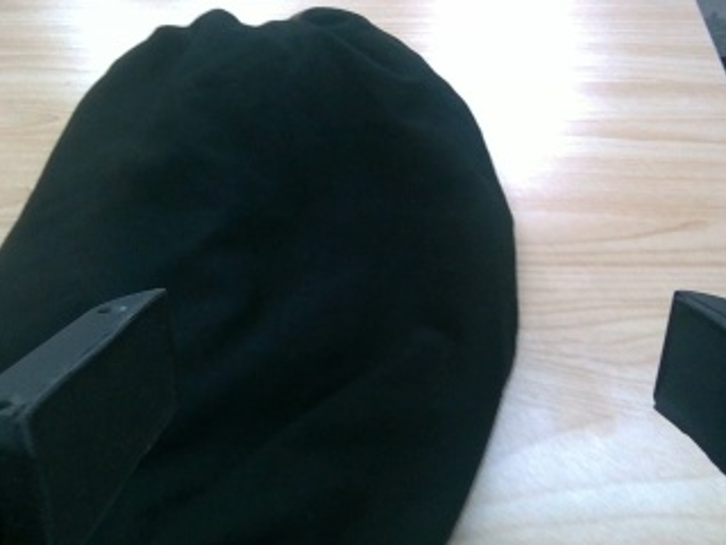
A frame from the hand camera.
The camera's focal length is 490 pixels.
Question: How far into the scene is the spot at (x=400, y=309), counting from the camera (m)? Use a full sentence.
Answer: The range from the camera to the spot at (x=400, y=309) is 0.198 m.

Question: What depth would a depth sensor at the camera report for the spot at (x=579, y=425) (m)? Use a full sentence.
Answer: The spot at (x=579, y=425) sits 0.178 m from the camera.

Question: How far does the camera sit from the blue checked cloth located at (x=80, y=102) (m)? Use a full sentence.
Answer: I can't see the blue checked cloth here.

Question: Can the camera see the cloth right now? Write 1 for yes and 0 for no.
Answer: 1

